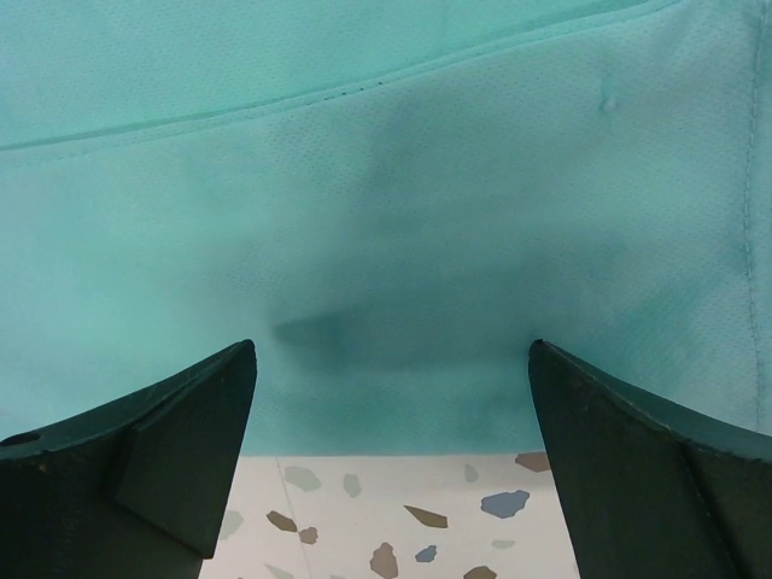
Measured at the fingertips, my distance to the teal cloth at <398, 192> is 5.0 cm.
